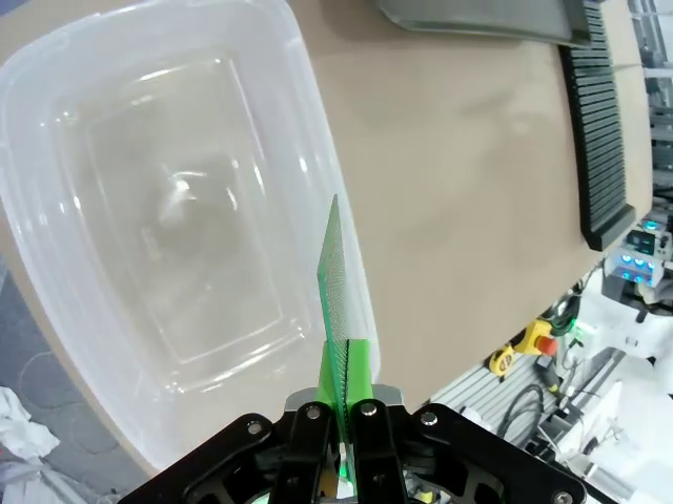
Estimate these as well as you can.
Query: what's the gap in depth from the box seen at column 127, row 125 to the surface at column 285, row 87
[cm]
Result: 5.2
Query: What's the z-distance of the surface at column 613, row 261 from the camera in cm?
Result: 241.9
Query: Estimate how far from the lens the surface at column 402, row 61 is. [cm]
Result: 36.8
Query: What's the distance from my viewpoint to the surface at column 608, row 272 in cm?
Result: 250.6
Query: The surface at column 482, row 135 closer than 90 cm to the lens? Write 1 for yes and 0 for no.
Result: 1
